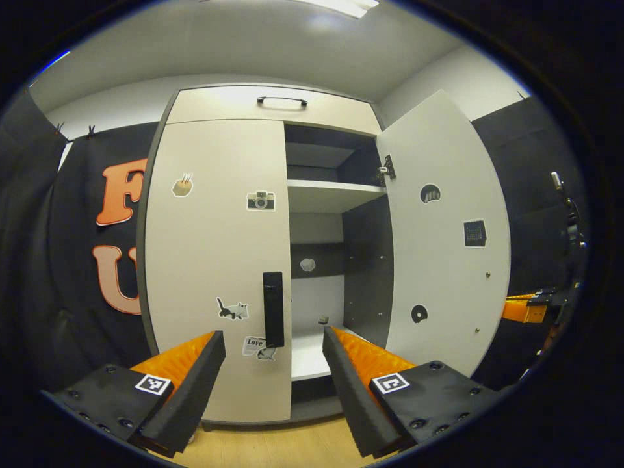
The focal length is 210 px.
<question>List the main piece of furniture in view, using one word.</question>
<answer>Cabinet</answer>
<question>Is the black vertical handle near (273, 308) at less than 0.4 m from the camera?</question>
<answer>yes</answer>
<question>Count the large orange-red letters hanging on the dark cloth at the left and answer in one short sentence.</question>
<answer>There are two large letters on the cloth.</answer>
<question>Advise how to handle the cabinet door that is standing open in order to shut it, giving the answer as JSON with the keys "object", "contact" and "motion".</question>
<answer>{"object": "open right cabinet door", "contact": "push on the door near its free edge, away from the hinges", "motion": "swing it gently around its hinges toward the cabinet until it closes"}</answer>
